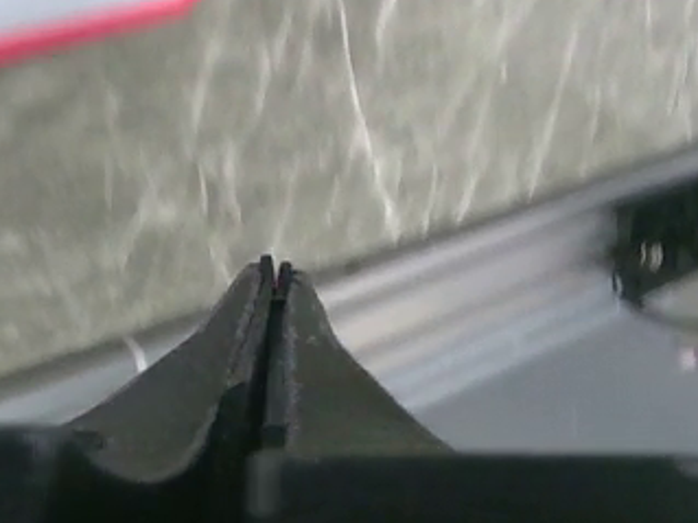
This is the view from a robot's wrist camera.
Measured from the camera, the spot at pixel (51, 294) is 0.345 metres away.
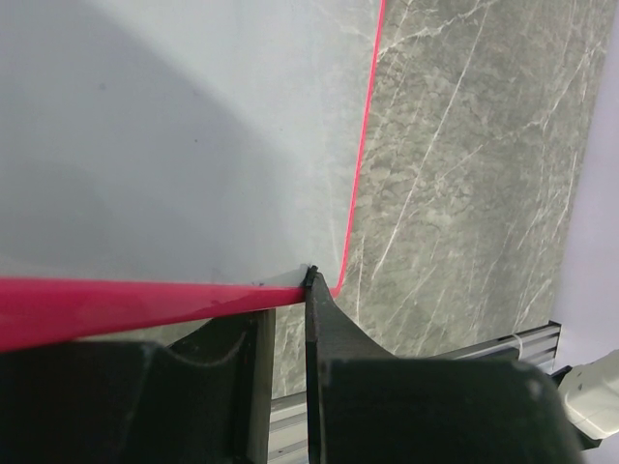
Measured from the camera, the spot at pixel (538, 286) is 0.637 metres away.
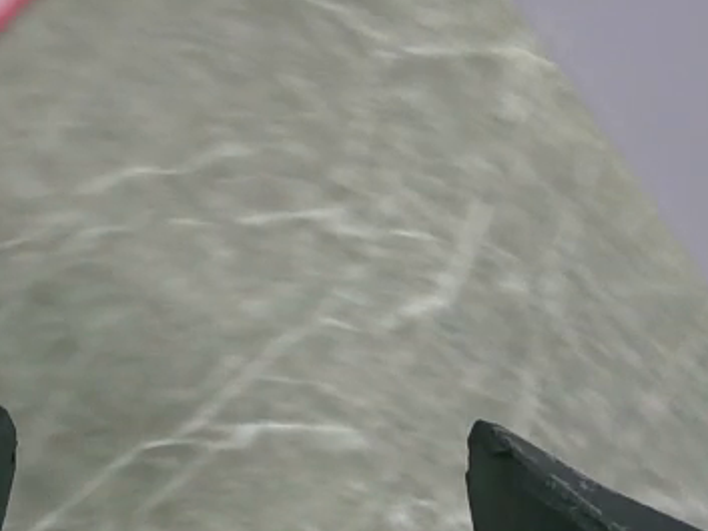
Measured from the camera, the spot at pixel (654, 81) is 0.700 metres away.
